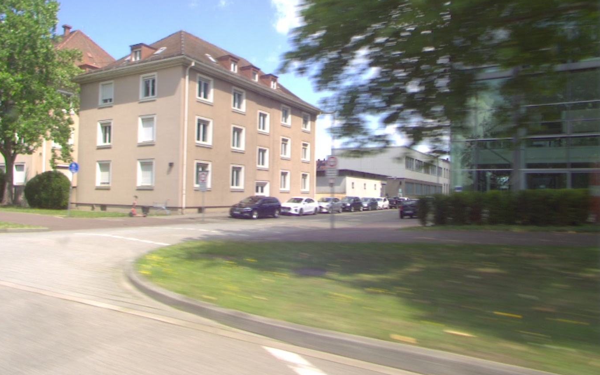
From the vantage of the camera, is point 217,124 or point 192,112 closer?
point 192,112

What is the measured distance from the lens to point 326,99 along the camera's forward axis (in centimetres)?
919

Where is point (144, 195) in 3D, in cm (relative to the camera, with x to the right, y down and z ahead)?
(-1102, 56, 2998)

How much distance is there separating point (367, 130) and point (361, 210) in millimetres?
38455

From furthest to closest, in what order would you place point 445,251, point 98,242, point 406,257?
point 98,242 > point 445,251 > point 406,257

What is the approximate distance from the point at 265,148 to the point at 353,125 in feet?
95.3

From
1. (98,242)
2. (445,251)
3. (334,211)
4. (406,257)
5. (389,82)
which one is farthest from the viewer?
(334,211)

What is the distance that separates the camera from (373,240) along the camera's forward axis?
1409 centimetres

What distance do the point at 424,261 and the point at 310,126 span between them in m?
37.0

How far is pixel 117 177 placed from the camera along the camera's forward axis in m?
31.4

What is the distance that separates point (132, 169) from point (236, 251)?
75.8ft

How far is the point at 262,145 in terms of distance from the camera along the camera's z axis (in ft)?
122

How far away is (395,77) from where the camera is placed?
8.22 metres

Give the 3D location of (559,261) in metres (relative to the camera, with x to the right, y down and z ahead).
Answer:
(4.98, 1.38, 8.59)

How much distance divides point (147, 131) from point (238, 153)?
7220 millimetres

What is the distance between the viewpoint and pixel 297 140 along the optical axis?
4238 centimetres

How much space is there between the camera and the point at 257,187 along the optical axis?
121 ft

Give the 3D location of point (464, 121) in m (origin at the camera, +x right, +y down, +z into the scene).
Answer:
(2.80, -1.08, 7.50)

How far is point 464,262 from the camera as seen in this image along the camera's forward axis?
8.51 metres

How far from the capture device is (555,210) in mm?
17094

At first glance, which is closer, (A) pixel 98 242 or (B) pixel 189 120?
(A) pixel 98 242

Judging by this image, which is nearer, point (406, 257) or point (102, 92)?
point (406, 257)

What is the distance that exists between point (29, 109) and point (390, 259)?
27620mm
